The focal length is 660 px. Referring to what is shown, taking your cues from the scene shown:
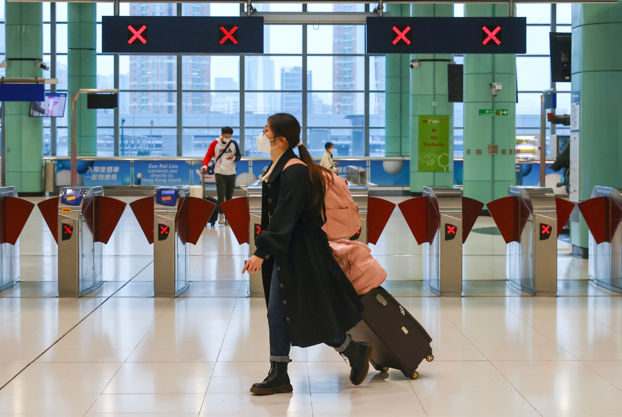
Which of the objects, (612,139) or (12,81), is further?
(12,81)

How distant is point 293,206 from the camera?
324cm

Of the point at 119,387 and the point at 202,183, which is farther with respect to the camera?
the point at 202,183

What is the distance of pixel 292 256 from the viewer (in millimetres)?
3332

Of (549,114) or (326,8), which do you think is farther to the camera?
(326,8)

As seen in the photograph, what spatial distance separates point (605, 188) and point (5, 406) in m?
5.68

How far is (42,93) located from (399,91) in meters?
11.8

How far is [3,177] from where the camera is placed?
1170 centimetres

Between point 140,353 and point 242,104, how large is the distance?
1781 cm

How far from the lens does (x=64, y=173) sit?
19.1 metres

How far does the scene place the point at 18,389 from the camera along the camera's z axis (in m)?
3.60

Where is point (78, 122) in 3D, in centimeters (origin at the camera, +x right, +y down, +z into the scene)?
(-710, -263, 2019)

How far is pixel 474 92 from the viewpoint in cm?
1308

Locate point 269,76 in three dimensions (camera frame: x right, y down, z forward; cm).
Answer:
(-135, -429, 2159)

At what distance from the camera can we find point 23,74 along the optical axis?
16.3 meters

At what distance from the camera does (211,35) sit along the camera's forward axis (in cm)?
731

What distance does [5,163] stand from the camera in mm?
17266

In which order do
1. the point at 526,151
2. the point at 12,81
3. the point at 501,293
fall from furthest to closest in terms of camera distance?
1. the point at 526,151
2. the point at 12,81
3. the point at 501,293

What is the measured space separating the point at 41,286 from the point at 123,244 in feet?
9.83

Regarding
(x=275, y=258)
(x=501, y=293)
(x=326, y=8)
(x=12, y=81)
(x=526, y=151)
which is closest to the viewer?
(x=275, y=258)

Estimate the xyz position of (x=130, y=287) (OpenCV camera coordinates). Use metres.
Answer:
(-1.76, 0.77, 6.47)

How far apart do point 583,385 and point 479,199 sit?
9.98 metres

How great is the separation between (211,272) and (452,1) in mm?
3940
